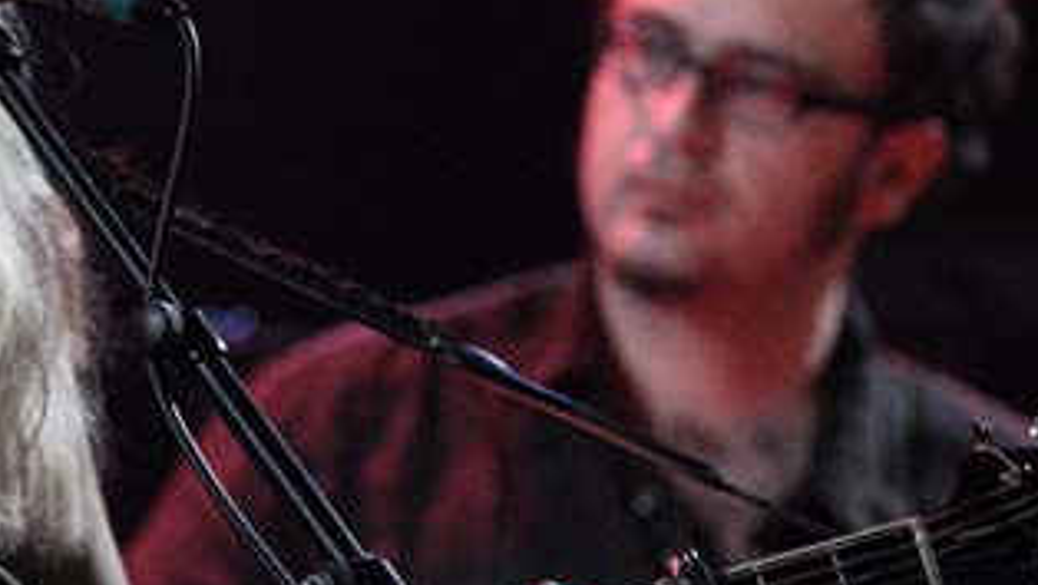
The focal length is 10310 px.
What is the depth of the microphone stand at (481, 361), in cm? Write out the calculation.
Edge pixels: (100, 159), (812, 531)
Physical span ≈ 31.6 cm
Span in the image = √((812 - 100)² + (531 - 159)²) = 803 px
Distance = focal length × physical span / span in the image = 10310 × 31.6 / 803 = 405.7 cm
